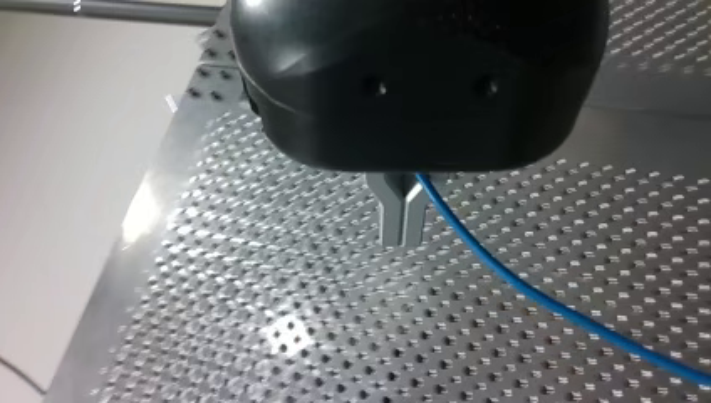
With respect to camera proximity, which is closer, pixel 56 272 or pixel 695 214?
pixel 695 214

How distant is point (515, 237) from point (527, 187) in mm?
53

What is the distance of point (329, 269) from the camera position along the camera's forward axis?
47.9 cm

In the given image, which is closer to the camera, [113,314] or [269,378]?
[269,378]

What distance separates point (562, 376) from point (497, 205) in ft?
0.516

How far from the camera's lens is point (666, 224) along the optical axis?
44.2 cm

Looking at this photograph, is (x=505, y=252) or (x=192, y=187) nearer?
(x=505, y=252)

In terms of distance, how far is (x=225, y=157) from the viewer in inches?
21.74

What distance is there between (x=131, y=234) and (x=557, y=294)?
42.0 cm

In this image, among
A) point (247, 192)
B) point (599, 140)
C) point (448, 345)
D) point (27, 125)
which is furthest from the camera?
point (27, 125)

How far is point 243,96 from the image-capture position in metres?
0.580

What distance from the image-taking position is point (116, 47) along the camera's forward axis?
0.682m

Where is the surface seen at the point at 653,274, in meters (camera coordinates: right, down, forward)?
(0.243, 0.048, 0.426)

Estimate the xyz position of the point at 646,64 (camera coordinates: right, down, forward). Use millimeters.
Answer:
(286, -153, 513)

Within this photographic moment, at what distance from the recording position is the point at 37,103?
66.0 cm

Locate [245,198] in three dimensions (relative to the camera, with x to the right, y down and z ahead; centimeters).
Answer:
(-11.9, -1.9, 52.5)

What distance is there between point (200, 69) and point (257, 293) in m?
0.295

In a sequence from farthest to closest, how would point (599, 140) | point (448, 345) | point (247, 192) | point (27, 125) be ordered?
point (27, 125) → point (247, 192) → point (599, 140) → point (448, 345)

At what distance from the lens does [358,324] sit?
1.477 ft

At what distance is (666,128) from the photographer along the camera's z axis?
47.9 centimetres

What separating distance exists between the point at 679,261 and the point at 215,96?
0.497 m

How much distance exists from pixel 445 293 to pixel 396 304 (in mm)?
44

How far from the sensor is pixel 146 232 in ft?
1.737
